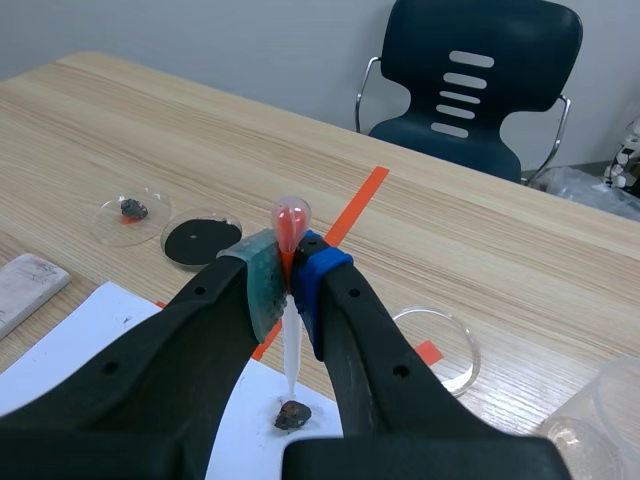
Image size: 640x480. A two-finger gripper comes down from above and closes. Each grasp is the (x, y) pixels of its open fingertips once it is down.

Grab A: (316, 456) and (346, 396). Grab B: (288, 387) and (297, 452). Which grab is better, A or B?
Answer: B

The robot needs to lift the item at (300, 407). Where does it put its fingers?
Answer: [[261, 424], [324, 416]]

